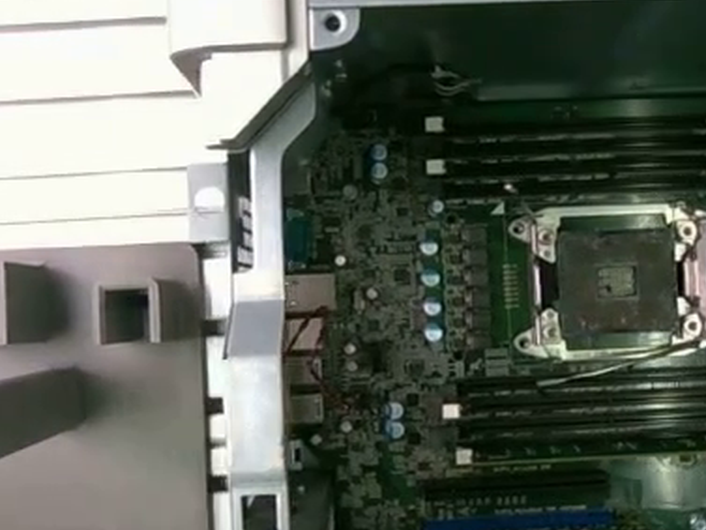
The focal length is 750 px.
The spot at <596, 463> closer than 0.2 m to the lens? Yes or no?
no

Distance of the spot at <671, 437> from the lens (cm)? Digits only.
35.4

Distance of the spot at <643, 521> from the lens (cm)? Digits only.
35.3

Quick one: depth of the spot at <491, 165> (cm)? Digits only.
36.3

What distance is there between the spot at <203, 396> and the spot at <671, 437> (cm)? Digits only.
23.2

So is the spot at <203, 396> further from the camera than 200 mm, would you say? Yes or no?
yes

